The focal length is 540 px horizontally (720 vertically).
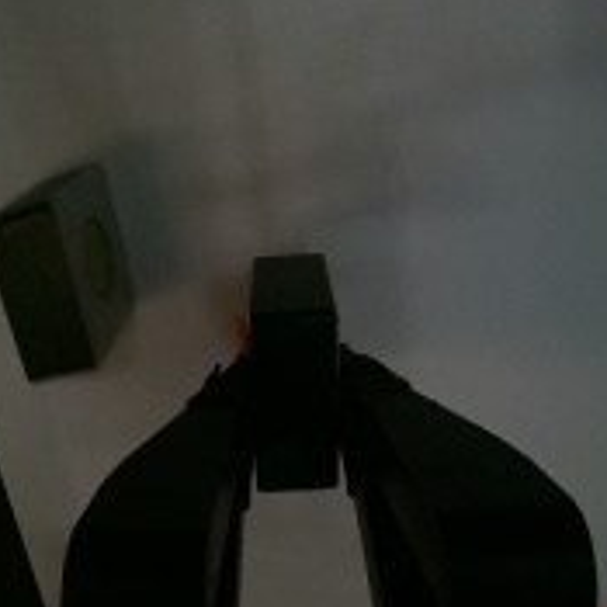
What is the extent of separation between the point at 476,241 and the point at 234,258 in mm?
84

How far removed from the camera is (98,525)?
7.3 centimetres

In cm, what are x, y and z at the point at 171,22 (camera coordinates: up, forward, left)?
(6.7, 17.1, 4.2)

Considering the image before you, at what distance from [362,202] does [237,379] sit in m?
0.083

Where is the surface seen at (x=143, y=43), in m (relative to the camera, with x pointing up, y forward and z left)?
(0.063, 0.172, 0.052)

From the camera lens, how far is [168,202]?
0.616ft

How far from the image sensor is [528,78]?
175 millimetres

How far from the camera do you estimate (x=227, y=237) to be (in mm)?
191

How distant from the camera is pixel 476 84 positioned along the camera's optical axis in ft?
0.578

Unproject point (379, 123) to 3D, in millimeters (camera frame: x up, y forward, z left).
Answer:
(44, 180, -25)

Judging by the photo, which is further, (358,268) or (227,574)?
(358,268)

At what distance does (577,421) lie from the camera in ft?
0.689

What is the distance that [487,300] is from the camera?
0.197 metres

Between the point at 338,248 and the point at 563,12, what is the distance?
0.087m

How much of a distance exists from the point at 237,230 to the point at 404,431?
108 mm

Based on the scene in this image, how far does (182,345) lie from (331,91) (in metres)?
0.088

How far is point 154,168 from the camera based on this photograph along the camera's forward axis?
7.25 inches

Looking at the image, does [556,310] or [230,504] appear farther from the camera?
[556,310]

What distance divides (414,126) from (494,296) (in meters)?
0.054

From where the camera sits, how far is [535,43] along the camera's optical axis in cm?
17.2

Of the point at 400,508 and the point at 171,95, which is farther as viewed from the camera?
the point at 171,95
